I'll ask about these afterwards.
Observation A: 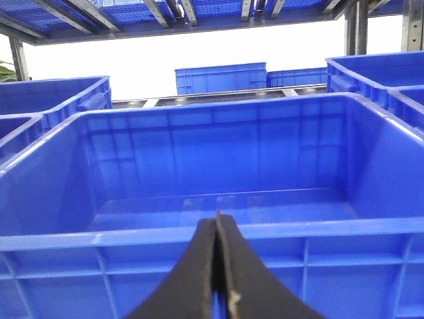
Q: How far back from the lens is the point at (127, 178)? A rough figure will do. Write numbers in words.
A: fifty-five centimetres
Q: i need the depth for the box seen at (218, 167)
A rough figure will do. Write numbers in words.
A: fifty-four centimetres
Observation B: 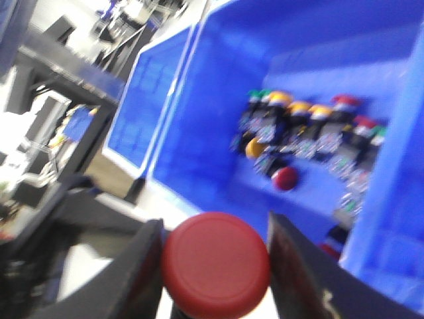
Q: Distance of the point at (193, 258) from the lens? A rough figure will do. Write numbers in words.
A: eleven centimetres
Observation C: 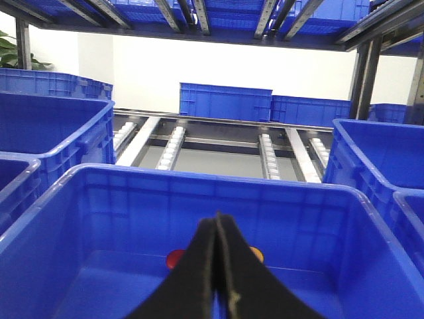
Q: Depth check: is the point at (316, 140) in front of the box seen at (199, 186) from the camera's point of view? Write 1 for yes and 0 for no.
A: 0
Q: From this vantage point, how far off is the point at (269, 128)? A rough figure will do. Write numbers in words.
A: one hundred sixteen centimetres
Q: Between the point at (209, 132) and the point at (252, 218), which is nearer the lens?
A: the point at (252, 218)
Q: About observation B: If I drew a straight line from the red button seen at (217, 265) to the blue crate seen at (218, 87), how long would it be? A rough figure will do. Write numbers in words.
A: fifty-three centimetres
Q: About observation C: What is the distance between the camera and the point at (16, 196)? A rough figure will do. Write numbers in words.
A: forty-three centimetres
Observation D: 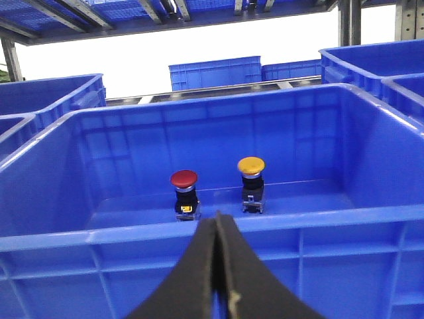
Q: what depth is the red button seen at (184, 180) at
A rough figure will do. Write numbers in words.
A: forty-six centimetres
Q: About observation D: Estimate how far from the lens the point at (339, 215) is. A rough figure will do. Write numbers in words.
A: twenty-one centimetres
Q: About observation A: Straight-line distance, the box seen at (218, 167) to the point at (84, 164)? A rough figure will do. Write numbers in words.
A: twenty-one centimetres
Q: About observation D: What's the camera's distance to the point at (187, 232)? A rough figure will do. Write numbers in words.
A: twenty-two centimetres
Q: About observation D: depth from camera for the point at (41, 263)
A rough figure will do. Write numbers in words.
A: twenty-three centimetres
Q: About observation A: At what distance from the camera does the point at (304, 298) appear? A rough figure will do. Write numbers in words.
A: twenty-three centimetres
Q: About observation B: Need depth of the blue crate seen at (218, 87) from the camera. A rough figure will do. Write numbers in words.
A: sixty-one centimetres
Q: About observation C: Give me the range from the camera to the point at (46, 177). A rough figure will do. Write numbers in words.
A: fifty-one centimetres
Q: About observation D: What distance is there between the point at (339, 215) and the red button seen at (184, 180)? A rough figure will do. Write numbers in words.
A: twenty-seven centimetres
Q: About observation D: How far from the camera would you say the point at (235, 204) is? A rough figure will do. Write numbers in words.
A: fifty-one centimetres
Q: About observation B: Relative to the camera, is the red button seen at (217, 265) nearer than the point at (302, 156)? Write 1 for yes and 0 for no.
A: 1
